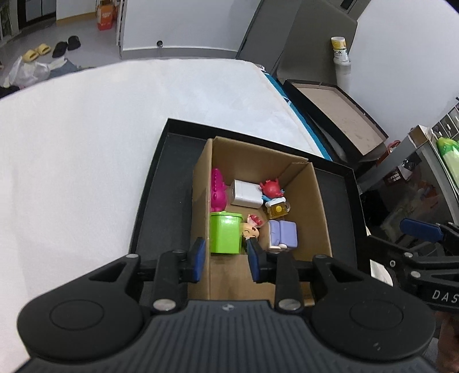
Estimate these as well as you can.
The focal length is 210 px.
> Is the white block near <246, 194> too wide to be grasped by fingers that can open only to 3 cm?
Yep.
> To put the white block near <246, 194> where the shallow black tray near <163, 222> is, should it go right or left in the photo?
Left.
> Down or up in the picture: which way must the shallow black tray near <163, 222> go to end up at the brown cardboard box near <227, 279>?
Down.
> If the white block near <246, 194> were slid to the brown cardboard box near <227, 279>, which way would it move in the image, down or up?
Down.
